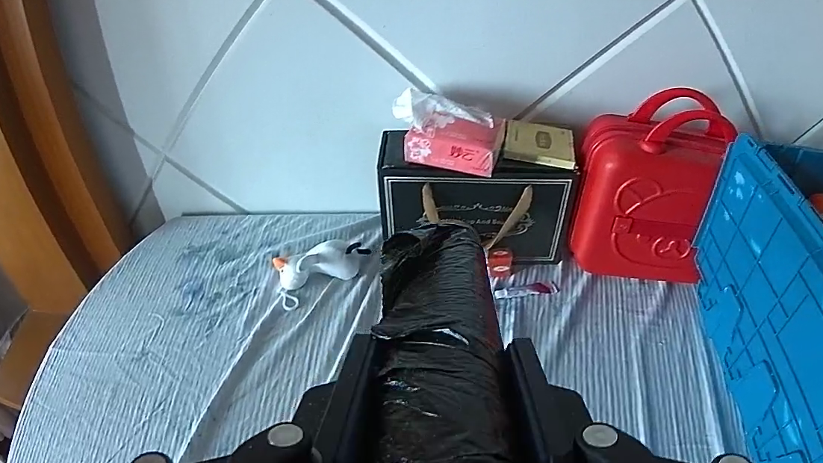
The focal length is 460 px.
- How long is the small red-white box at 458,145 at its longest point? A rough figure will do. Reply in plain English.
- 124 millimetres or so.
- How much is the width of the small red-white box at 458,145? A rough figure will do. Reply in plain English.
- It measures about 70 millimetres.
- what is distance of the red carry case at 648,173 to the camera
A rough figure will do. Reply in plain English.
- The red carry case at 648,173 sits about 570 millimetres away.
